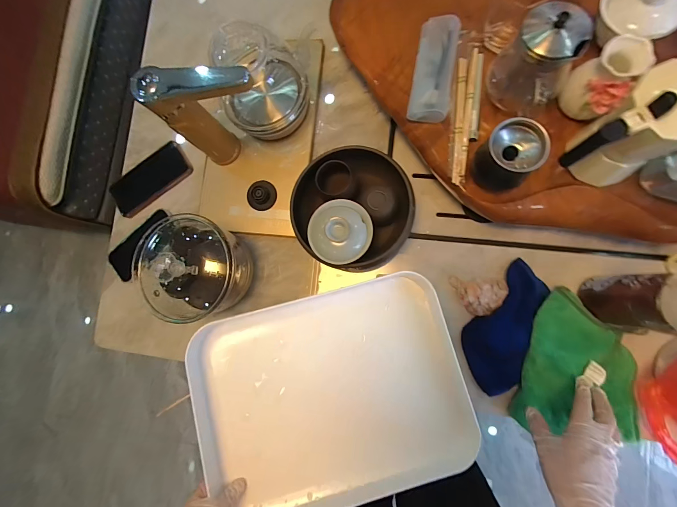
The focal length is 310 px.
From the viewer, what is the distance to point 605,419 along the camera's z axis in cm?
36.1

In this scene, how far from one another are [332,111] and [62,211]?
825 millimetres

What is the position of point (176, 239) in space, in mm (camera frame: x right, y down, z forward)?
(-251, -22, 481)

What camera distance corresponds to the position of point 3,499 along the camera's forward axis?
3.737 feet

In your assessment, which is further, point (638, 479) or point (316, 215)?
point (638, 479)

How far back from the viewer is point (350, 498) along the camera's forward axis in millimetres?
402

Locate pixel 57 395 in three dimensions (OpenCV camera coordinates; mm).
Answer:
(-1016, 514, 1120)

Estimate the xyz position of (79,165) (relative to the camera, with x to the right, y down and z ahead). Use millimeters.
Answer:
(-715, -242, 857)

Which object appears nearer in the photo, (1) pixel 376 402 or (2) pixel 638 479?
(1) pixel 376 402

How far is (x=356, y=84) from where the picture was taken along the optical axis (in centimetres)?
55.9

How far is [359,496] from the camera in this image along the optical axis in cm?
40.0

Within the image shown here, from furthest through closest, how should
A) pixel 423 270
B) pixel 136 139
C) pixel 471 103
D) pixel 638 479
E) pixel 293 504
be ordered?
pixel 638 479 → pixel 136 139 → pixel 423 270 → pixel 471 103 → pixel 293 504

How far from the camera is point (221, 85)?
37.2cm

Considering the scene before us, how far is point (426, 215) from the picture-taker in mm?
526

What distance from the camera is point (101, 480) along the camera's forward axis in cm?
113.1

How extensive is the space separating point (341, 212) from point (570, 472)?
15.73 inches

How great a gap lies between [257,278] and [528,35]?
501 millimetres

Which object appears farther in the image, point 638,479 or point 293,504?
point 638,479

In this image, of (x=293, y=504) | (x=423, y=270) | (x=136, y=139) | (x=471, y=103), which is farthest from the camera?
(x=136, y=139)

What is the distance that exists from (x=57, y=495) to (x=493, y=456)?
154.0cm

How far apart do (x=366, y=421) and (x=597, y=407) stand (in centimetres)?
28.2

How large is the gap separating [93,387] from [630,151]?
159.5 centimetres

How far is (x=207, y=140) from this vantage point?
1.630 feet
